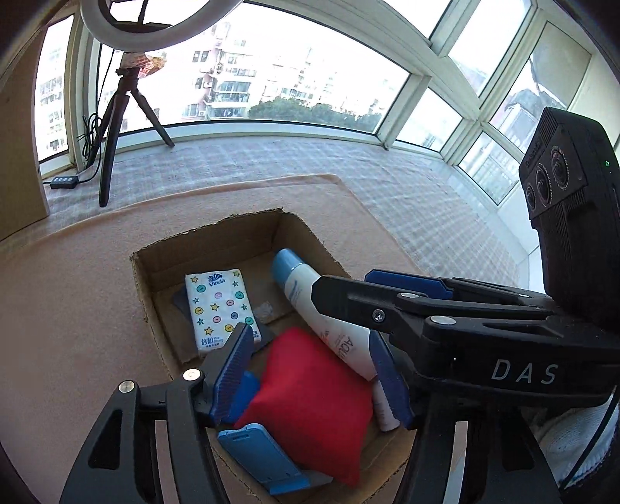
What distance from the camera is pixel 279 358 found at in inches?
6.95

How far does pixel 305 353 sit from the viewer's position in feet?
0.601

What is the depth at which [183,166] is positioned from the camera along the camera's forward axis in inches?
13.43

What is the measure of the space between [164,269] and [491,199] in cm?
154.7

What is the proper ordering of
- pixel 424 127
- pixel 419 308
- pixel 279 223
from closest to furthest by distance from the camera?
pixel 419 308 < pixel 279 223 < pixel 424 127

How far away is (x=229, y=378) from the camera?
7.9 centimetres

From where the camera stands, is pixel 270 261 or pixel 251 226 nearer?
pixel 251 226

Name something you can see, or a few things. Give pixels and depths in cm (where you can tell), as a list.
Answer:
- black tripod [116, 128]
- red bean bag [314, 403]: 14.6 cm
- blue cap [287, 263]: 24.0 cm
- open cardboard box [154, 279]: 19.2 cm
- star-printed tissue pack [218, 306]: 18.8 cm
- light-blue plastic stand [259, 457]: 12.1 cm

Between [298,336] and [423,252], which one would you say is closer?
[298,336]

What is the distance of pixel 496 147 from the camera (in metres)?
0.953

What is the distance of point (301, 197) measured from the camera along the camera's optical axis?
1.264 feet

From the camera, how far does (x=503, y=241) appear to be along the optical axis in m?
0.771

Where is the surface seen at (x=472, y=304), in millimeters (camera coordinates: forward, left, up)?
(68, -56, -14)

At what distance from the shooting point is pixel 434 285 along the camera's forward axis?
0.131m

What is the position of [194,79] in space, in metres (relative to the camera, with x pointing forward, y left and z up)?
(0.325, 0.231, 0.366)

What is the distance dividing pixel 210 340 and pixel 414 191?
0.645 metres

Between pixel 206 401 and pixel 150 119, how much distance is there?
42.0 centimetres

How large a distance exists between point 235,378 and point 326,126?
28.00 inches
